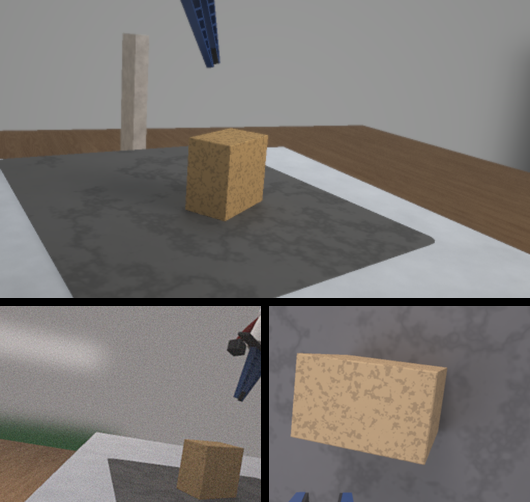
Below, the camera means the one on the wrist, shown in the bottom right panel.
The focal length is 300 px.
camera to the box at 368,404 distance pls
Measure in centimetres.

18.3 cm

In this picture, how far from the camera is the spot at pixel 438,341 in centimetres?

25.5 cm

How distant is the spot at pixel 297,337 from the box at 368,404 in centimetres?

14.2 cm

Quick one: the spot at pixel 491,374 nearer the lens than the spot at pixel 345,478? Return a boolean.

true

